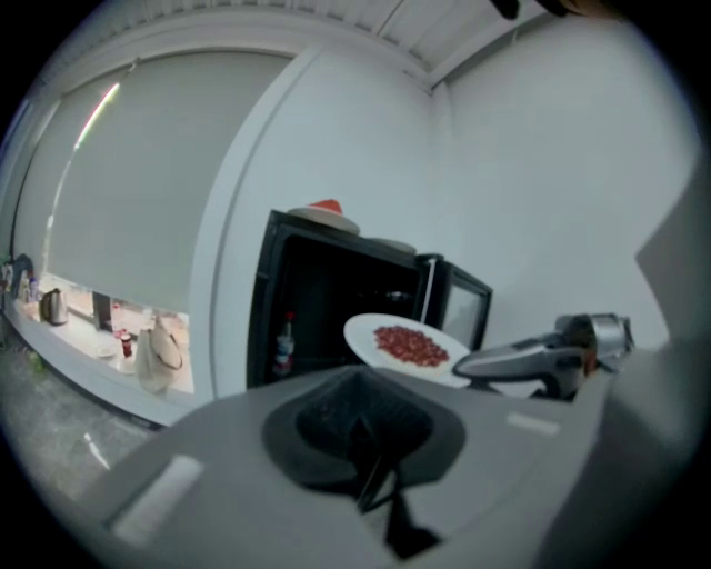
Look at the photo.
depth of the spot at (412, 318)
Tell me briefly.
Approximately 400 mm.
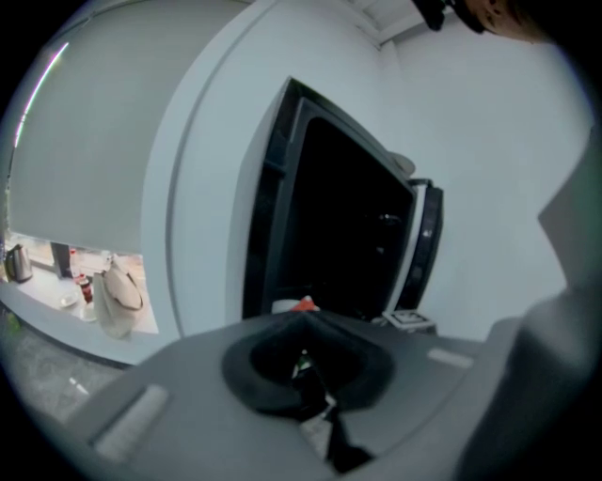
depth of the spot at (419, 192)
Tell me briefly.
Approximately 294 mm.
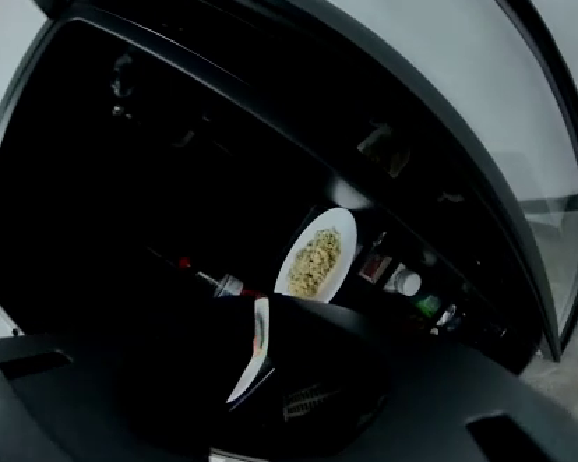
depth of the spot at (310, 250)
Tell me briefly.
Approximately 276 mm.
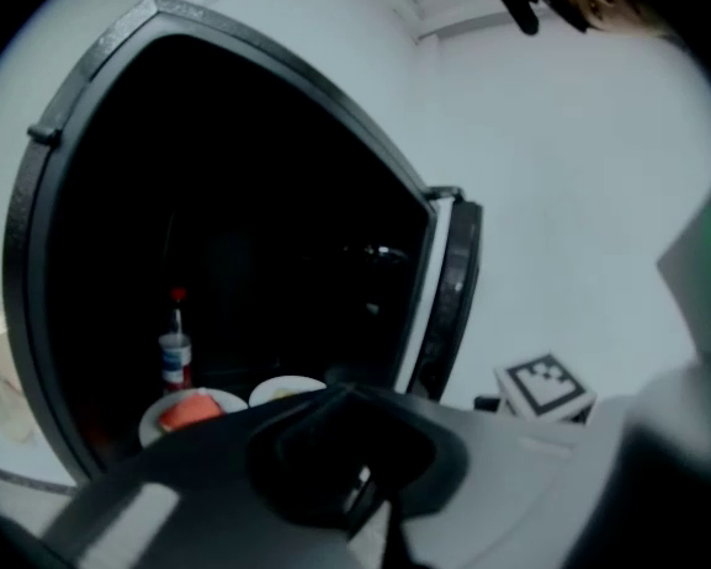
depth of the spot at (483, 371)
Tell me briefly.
Approximately 493 mm.
